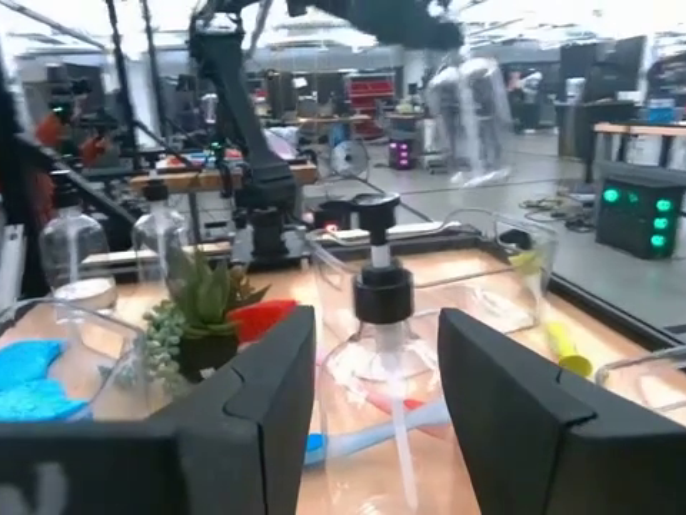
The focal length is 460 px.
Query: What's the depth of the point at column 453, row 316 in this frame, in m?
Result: About 0.099m.
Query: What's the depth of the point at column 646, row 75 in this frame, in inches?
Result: About 127.1in.
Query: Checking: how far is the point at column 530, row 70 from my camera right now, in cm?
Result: About 455.3cm.
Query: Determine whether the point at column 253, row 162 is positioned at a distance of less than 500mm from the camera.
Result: No.
